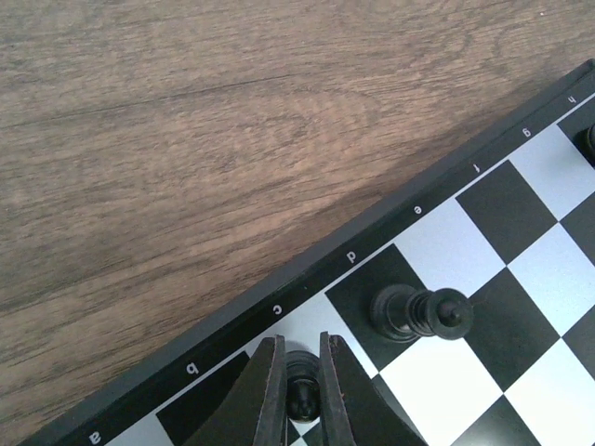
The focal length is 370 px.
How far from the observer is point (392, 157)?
0.159m

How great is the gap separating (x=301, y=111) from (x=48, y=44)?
0.108 metres

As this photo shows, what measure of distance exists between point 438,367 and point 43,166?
161 millimetres

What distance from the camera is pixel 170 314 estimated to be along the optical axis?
13.0 cm

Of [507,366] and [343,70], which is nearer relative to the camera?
[507,366]

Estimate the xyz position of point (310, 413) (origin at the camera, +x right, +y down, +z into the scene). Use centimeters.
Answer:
(0.2, 4.6, 9.0)

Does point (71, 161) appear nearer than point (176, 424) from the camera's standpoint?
No

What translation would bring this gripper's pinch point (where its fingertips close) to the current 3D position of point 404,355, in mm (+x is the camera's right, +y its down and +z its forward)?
(34, 9, 27)

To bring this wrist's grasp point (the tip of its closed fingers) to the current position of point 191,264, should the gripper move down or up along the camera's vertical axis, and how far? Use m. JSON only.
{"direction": "up", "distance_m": 0.020}

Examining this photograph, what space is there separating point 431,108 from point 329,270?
0.097 meters

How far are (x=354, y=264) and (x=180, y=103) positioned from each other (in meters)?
0.097

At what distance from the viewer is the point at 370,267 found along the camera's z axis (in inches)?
5.02

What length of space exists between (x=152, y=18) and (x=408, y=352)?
0.173m

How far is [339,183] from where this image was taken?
0.500 ft

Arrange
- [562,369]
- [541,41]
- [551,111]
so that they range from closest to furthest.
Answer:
[562,369] < [551,111] < [541,41]

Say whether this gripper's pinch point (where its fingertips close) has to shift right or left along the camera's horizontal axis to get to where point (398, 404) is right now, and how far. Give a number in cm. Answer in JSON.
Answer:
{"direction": "right", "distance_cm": 3.1}

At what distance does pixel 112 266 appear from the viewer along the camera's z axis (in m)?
0.132

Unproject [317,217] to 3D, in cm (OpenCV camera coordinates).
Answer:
(0.7, -0.3, 14.7)

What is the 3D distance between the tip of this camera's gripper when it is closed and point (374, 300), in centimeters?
3.6

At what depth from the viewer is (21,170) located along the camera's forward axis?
13.5cm

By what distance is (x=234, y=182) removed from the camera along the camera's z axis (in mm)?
146

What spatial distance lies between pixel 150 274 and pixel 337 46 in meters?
0.130

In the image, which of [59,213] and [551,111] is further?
[551,111]

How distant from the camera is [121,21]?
157 millimetres

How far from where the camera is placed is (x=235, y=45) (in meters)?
0.162

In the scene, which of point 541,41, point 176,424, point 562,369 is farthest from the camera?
point 541,41

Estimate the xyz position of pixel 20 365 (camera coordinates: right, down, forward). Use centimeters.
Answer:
(-9.3, 4.6, 12.0)
